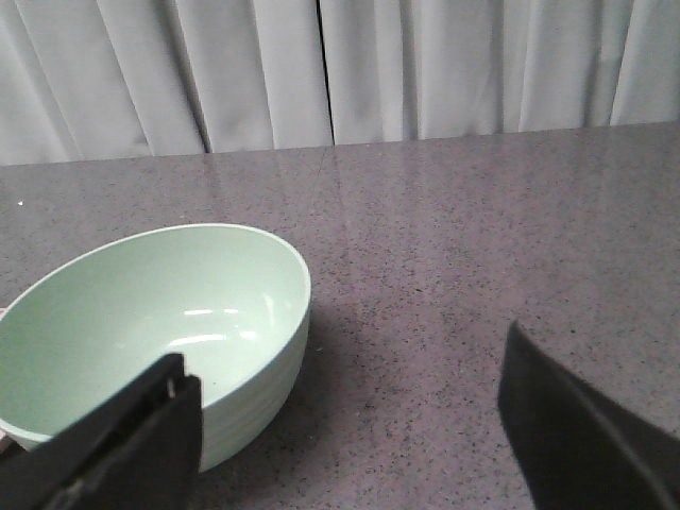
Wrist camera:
The real-world distance between pixel x=52, y=317 and pixel x=640, y=68 is approximately 73.2 cm.
Pixel x=494, y=120 is at a depth of 74.4 cm.
The depth of pixel x=203, y=95 is 75.5 cm.
Depth-wise, of pixel x=309, y=54 and pixel x=52, y=317, the nearer is pixel x=52, y=317.
Looking at pixel x=640, y=68 and pixel x=367, y=371, what sits nearer the lens is pixel x=367, y=371.
The range from the camera to pixel x=656, y=181 is 59.0 cm.
The actual distance between pixel x=203, y=95 and pixel x=309, y=54 is close to 16.6 cm.
